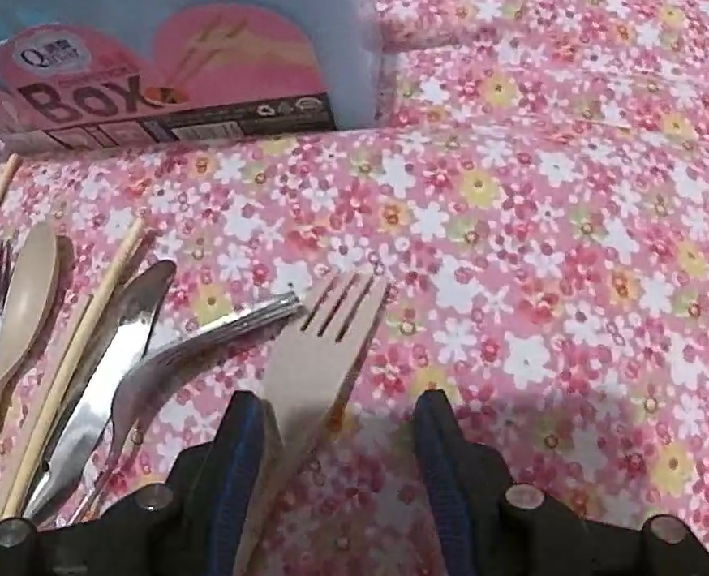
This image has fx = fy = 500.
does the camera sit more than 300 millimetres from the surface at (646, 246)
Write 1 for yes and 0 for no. 0
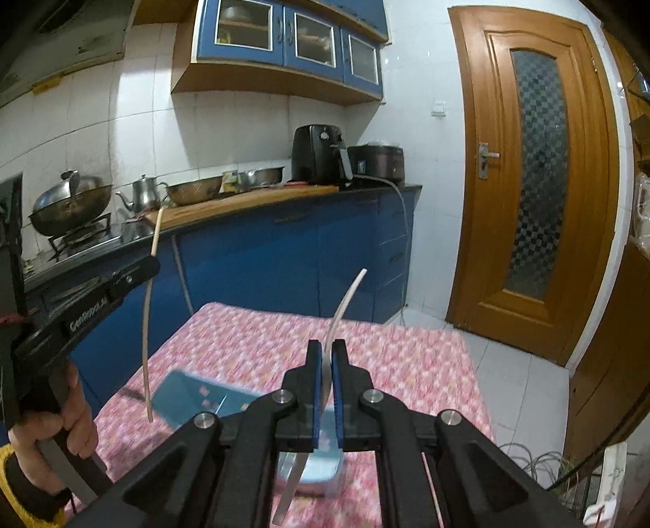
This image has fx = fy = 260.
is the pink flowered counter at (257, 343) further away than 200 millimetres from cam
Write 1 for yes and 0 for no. 1
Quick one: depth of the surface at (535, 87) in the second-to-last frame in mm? 162 millimetres.
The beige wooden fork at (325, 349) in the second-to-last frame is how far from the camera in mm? 134 millimetres.
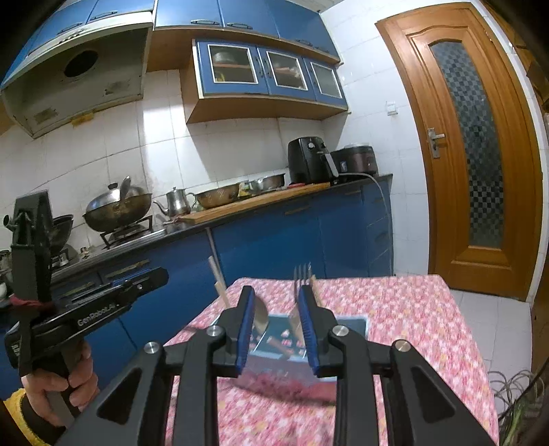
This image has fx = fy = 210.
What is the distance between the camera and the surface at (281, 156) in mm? 1373 millimetres.
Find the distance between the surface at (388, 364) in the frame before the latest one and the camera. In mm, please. 377 millimetres.
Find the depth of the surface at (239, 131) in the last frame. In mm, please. 1174 millimetres.
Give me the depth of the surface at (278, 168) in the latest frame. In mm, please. 1364 millimetres.
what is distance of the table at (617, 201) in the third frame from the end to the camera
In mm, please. 135 millimetres.
